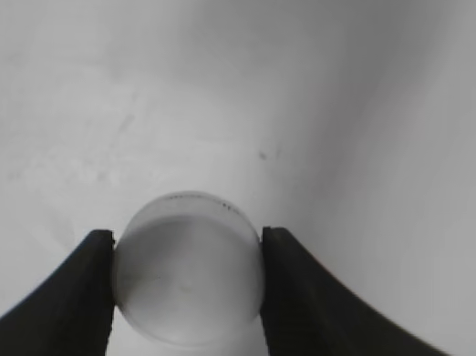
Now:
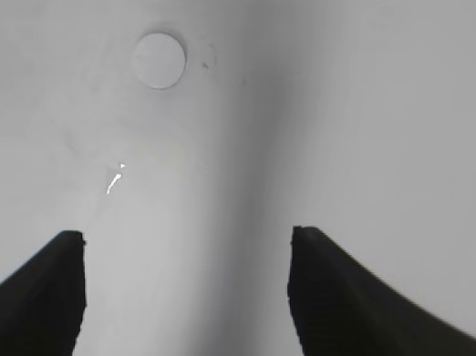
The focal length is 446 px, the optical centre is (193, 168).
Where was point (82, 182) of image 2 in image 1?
hidden
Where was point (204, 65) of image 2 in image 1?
[262, 156]
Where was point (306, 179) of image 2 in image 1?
hidden
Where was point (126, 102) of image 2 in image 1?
[138, 193]
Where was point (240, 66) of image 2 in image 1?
[318, 165]
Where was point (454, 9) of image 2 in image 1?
out of view
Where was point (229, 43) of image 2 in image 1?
[307, 129]
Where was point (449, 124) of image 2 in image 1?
out of view
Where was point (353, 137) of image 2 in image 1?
[470, 280]
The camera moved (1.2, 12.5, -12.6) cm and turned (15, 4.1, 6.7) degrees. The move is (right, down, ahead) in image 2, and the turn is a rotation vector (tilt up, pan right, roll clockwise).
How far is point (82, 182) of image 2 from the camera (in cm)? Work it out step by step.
Match in image 1: hidden, so can't triangulate
Estimated depth ≈ 34.8 cm
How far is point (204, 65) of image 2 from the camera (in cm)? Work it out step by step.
Match in image 1: (262, 156)
Lens distortion: small
Corrected for the turn = (262, 156) rotated by (-15, -4.1, -6.7) degrees = (236, 268)
Disparity in y = 268 - 65 = 203 px
Pixels from centre = 268 - 168 = 100 px
Depth = (focal length · move down - pixels from centre · move ahead) / disparity = (446 · 12.5 - 100 · (-12.6)) / 203 = (5575 - (-1260)) / 203 = 6835 / 203 = 33.7 cm
